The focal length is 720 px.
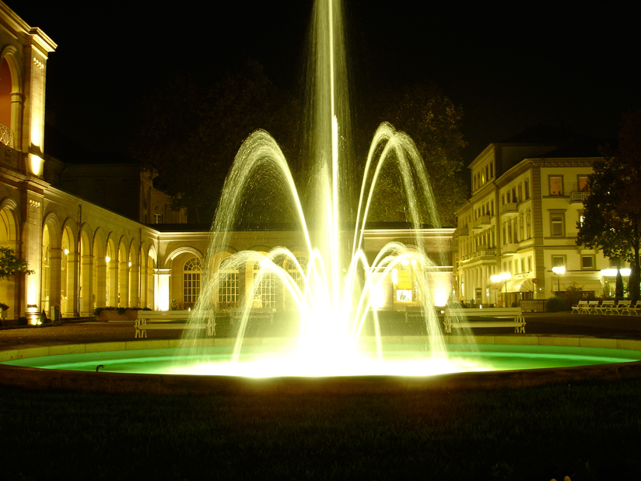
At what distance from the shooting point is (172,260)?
1743 inches

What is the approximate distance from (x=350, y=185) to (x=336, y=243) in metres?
23.3

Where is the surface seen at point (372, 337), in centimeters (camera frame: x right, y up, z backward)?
(101, -189, -1403)

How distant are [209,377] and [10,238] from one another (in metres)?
22.1

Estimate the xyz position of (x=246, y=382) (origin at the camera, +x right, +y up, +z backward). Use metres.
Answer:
(-0.72, -1.39, -7.07)

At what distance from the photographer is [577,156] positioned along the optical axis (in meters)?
53.6

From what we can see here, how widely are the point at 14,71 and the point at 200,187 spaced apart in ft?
50.3

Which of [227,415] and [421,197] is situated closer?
[227,415]

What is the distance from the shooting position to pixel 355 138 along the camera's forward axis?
136ft

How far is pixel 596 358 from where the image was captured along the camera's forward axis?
1156cm

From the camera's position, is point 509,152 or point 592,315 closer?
point 592,315

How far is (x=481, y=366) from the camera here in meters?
11.1

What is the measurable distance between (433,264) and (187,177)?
50.6 ft

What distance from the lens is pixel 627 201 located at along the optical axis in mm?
33172

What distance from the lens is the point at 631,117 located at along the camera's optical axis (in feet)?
109

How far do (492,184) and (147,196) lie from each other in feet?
103

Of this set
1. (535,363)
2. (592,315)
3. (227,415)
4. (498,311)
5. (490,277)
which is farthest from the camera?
(490,277)

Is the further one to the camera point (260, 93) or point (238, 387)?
point (260, 93)

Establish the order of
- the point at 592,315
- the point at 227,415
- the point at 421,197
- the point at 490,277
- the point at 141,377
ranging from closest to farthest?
the point at 227,415 < the point at 141,377 < the point at 592,315 < the point at 421,197 < the point at 490,277

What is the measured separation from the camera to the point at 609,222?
39.0m

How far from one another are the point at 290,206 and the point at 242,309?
45.7ft

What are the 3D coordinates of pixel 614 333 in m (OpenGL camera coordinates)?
(6.51, -2.06, -15.90)

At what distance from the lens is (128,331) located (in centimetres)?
2199
